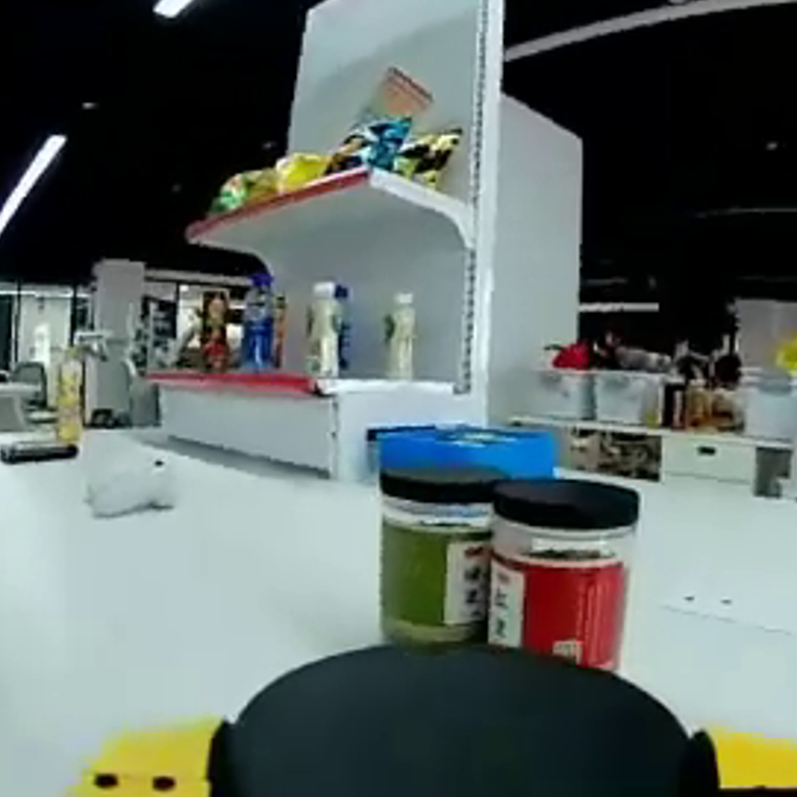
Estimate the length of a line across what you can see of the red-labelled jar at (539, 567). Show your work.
Physical size: about 7.5 cm
Edges: (492, 561), (626, 579)
Apparent size = sqrt((626 - 492)^2 + (579 - 561)^2) = 135 px
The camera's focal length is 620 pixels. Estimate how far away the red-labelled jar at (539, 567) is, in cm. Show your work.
Distance from the camera = focal length * physical size / apparent size = 620 * 7.5 / 135 = 34.4 cm
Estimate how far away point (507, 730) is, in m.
0.099
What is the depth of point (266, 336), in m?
1.209
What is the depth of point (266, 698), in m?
0.105
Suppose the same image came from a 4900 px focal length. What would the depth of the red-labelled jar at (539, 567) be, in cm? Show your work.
Distance from the camera = focal length * physical size / apparent size = 4900 * 7.5 / 135 = 272.2 cm
